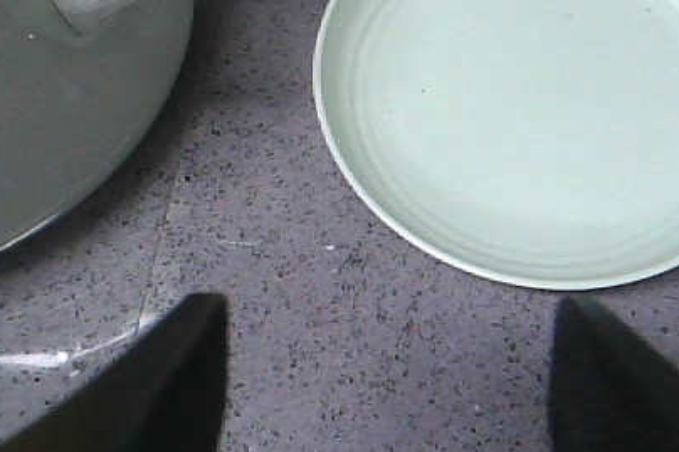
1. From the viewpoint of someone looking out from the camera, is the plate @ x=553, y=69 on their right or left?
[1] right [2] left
1
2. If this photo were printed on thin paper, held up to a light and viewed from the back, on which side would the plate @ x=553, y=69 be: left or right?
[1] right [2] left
2
